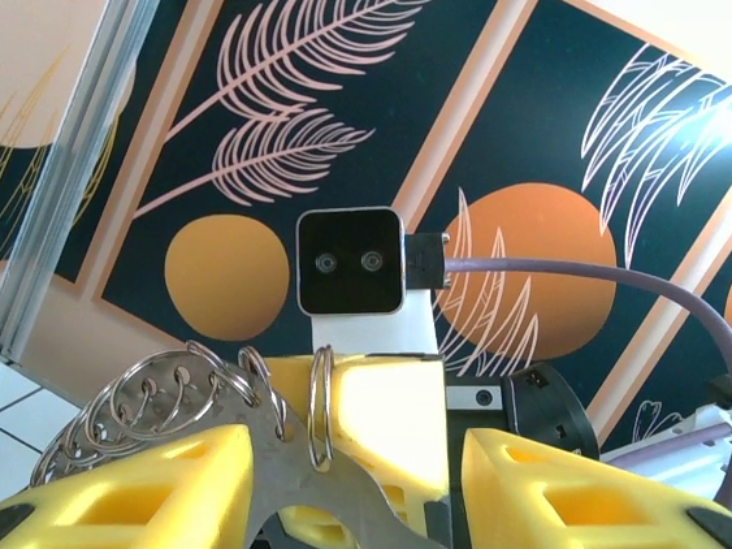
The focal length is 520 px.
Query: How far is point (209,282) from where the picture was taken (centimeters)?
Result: 70.4
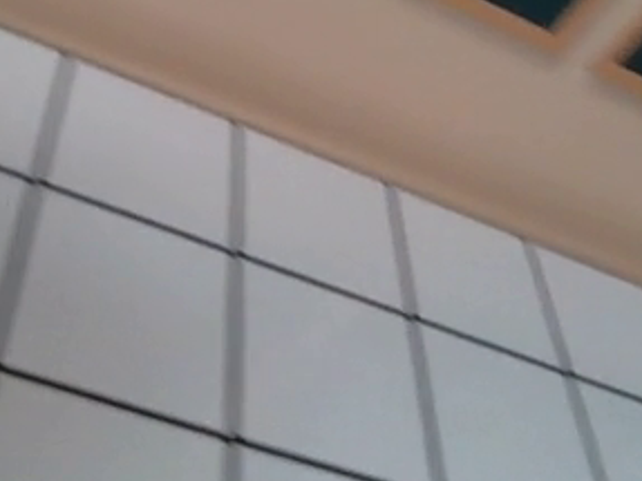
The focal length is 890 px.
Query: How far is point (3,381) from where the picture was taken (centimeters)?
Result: 31.1
